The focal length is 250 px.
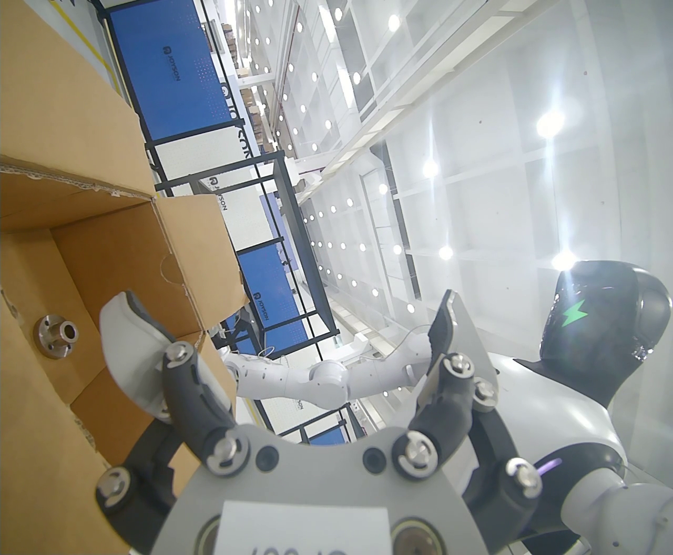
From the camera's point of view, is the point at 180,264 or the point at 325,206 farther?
the point at 325,206

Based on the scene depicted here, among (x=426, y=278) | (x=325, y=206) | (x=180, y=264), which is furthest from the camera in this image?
(x=325, y=206)

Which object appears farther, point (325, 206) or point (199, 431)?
point (325, 206)

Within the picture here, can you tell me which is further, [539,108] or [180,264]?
[539,108]

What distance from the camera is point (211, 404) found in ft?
0.246

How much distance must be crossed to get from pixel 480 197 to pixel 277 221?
3543 mm

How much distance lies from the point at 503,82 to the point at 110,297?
5.171 meters

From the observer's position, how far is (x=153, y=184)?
0.365m

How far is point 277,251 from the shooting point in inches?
119.21

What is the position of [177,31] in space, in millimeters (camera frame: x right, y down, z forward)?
(-1480, -2573, 2360)

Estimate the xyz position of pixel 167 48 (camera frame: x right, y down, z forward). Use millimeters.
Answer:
(-1578, -2401, 2383)

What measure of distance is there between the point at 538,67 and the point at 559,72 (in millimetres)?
286

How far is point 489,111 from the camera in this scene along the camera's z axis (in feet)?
12.178

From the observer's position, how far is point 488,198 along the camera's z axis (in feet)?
13.462

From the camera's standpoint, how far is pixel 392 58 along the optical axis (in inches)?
175.67

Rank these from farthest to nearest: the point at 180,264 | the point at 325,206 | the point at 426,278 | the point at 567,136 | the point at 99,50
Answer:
the point at 325,206
the point at 426,278
the point at 567,136
the point at 99,50
the point at 180,264

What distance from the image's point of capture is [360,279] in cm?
784.2

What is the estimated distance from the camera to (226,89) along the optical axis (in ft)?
8.519

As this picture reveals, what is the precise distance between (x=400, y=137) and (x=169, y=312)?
6174 millimetres

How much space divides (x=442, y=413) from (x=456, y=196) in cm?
538.6

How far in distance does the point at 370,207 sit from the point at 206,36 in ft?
16.183

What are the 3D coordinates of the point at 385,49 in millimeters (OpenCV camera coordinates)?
(1202, -4369, 4477)

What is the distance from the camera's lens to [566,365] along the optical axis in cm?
41.5
